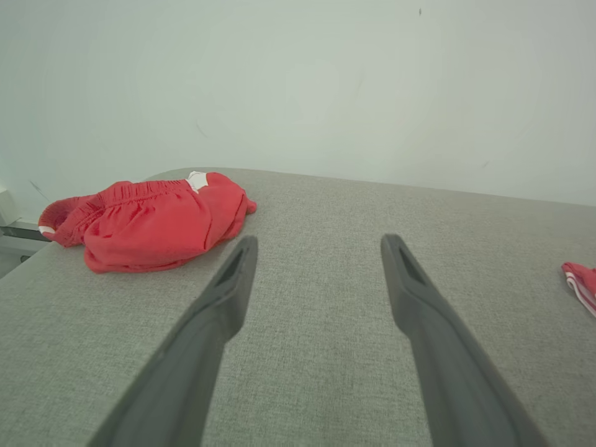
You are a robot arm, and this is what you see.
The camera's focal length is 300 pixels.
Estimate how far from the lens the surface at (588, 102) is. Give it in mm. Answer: 488 mm
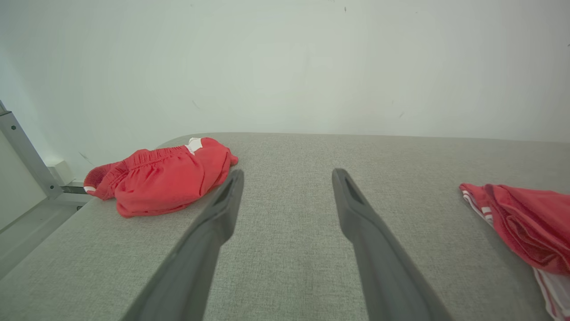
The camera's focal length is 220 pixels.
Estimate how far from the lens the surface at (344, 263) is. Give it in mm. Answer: 201 mm
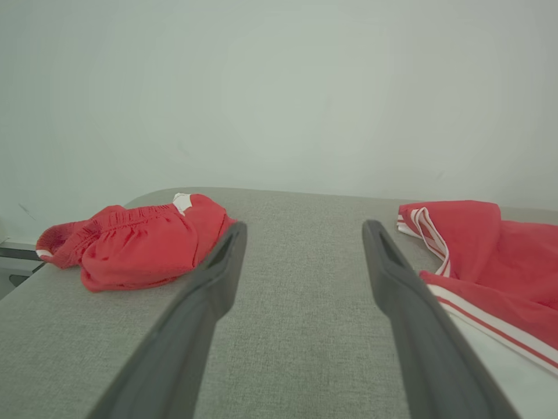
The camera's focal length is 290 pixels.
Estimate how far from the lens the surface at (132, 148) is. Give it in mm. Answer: 672 mm
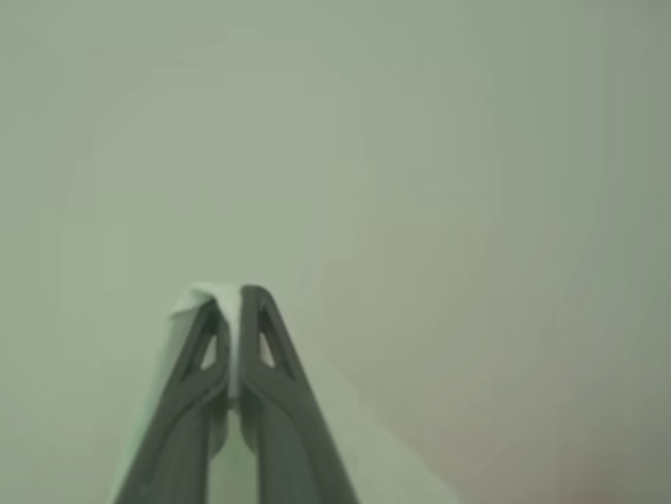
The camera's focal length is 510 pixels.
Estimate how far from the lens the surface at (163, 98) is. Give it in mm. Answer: 213 mm
